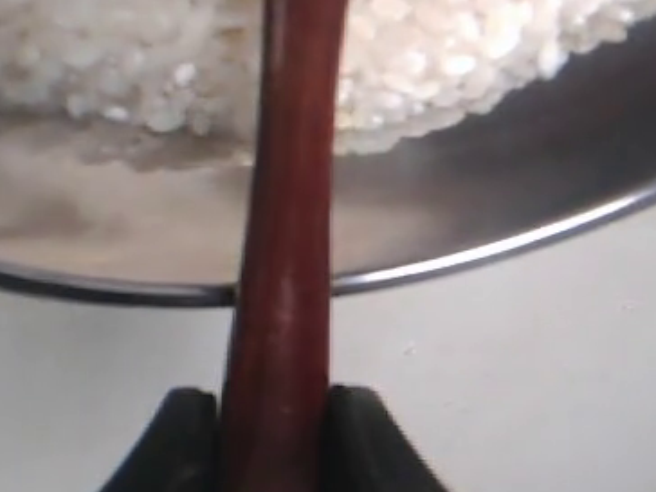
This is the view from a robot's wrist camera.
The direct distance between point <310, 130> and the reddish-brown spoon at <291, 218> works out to 10 mm.
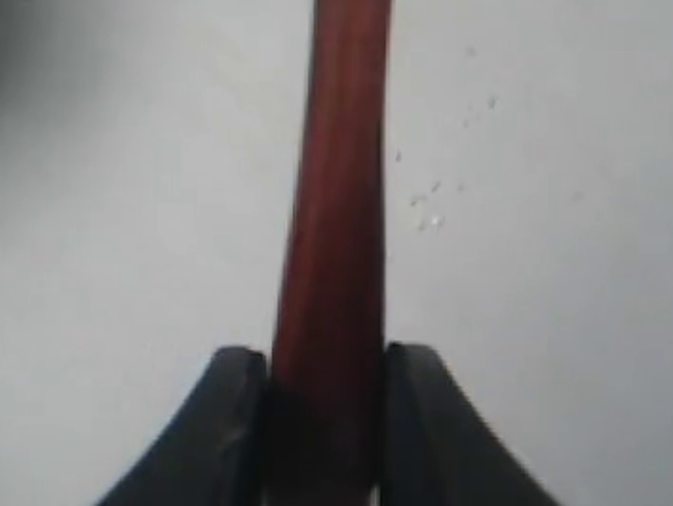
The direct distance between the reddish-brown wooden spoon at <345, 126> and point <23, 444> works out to 248 mm.
